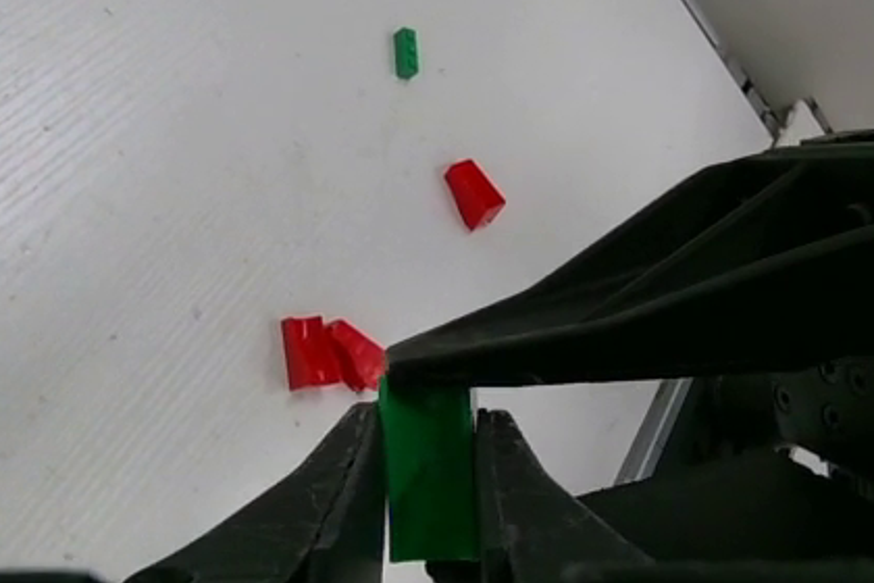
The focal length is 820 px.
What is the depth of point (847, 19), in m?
0.62
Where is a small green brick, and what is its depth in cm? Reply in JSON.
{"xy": [406, 42], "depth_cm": 42.3}
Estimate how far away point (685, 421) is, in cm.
51.1
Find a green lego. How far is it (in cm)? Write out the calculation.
Pixel: (425, 419)
Endpoints: (424, 388), (433, 558)
Apparent size = √((433 - 424)² + (558 - 388)²) = 170 px
Actual size ≈ 2.9 cm
Distance = focal length · actual size / apparent size = 820 · 2.9 / 170 = 14.0 cm
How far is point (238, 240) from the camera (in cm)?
35.3
